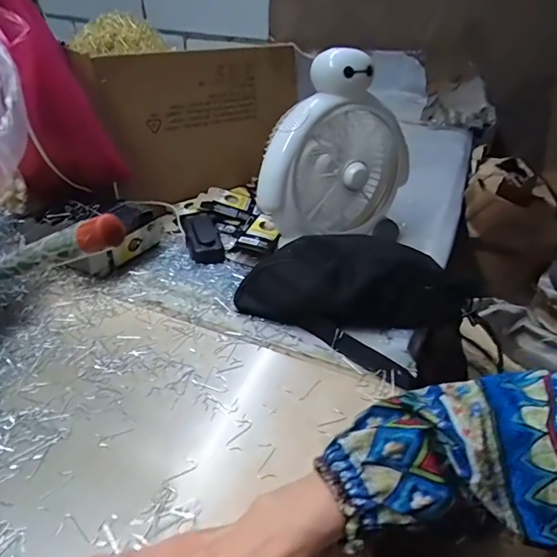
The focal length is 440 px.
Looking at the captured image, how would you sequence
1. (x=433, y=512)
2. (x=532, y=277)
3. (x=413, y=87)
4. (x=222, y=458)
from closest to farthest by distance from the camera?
(x=433, y=512), (x=222, y=458), (x=532, y=277), (x=413, y=87)

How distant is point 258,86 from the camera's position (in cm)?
76.5

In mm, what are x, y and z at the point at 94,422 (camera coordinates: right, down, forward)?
(-178, 140, 426)

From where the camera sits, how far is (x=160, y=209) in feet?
2.460

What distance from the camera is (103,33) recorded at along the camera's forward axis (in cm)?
97.2

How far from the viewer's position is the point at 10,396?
44.7cm

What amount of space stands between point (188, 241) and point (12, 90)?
0.961 feet

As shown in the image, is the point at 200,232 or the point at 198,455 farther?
the point at 200,232

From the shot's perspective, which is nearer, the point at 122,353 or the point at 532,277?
the point at 122,353

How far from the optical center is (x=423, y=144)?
1185 millimetres

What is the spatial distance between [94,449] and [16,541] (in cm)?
8.6

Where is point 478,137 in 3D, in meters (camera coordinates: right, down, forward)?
(0.527, -0.373, 1.158)

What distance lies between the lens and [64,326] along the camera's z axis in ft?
1.751

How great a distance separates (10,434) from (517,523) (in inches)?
16.85

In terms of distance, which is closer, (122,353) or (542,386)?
(542,386)

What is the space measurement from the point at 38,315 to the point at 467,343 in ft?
1.979

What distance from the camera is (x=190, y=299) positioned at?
58.1 centimetres

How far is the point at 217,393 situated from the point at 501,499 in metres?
0.271

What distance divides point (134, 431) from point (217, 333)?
15.1 cm

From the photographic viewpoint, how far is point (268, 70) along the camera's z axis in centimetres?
75.6

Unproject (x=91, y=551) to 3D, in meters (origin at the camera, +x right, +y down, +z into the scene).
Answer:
(-0.142, 0.207, 0.332)

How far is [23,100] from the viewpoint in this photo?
501 millimetres

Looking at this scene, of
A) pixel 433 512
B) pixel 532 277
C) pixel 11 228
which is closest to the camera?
pixel 433 512
